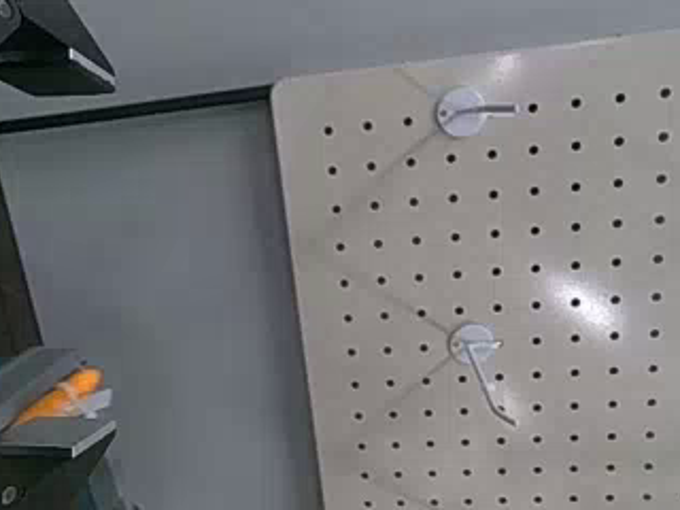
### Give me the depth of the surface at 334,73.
12.9 inches

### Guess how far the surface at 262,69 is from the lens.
13.9 inches

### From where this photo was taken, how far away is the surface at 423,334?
14.3 inches

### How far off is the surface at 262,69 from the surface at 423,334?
9.5 inches

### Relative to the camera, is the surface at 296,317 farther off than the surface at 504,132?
yes

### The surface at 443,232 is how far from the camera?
13.6 inches

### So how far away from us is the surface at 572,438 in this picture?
14.6 inches

